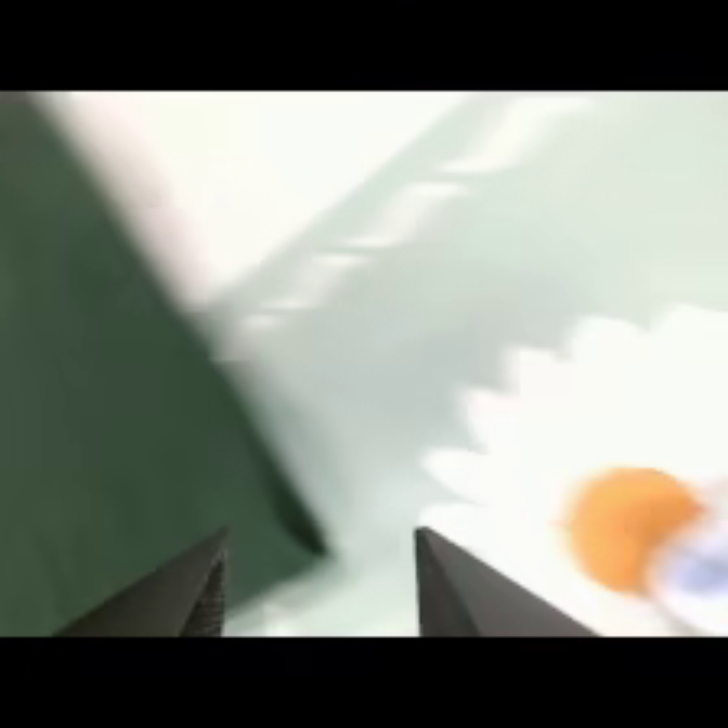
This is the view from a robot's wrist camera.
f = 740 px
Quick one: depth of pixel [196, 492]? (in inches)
roughly 11.9 in
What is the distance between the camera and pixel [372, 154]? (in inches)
roughly 9.0 in
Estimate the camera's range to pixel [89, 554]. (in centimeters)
roughly 34.9 cm
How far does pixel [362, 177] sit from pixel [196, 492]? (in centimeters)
roughly 14.2 cm
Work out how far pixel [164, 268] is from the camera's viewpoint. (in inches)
roughly 11.2 in
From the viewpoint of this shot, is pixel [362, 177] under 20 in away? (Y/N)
Y
